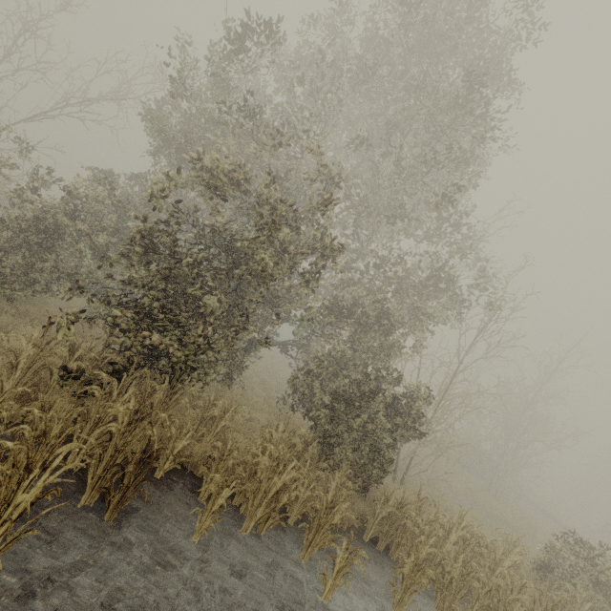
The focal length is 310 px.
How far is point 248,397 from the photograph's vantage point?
1402 centimetres

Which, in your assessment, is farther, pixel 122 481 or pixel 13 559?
pixel 122 481

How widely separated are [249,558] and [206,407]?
3.54m

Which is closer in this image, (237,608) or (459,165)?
(237,608)

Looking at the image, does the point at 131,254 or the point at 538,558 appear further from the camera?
the point at 538,558

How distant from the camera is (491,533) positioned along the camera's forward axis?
496 inches

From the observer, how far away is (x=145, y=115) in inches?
437

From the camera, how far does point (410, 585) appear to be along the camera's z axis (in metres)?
6.05

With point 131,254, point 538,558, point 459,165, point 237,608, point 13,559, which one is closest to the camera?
point 13,559

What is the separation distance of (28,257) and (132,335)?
617cm

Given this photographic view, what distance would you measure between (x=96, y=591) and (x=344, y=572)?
12.9 feet

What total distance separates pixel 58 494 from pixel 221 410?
4180mm

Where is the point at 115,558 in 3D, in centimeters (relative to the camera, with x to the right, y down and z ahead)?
(-264, 350, 423)

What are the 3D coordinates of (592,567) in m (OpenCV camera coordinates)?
(9.49, 8.67, 10.10)

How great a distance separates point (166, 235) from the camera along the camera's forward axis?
686 cm

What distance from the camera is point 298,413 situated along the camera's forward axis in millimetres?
17016

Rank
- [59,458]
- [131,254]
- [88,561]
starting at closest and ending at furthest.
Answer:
[59,458]
[88,561]
[131,254]

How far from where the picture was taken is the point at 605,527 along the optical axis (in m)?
29.7

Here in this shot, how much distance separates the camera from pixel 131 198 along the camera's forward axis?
1366 cm

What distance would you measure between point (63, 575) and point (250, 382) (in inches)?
506

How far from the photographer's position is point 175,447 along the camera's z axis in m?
6.24

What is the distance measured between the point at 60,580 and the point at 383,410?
7.42m
